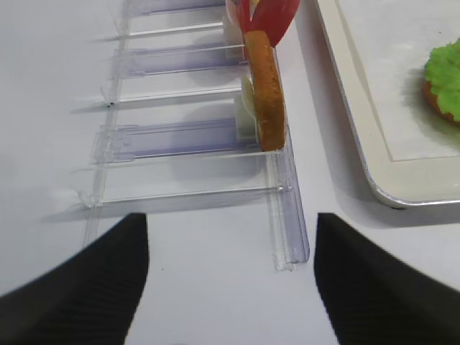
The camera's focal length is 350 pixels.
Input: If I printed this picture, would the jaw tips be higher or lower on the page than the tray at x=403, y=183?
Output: lower
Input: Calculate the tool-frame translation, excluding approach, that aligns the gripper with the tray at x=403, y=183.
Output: right 14.5 cm, then down 6.0 cm
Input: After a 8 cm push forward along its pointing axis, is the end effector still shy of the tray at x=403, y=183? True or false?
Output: true
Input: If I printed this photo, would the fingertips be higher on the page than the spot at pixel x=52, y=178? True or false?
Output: false
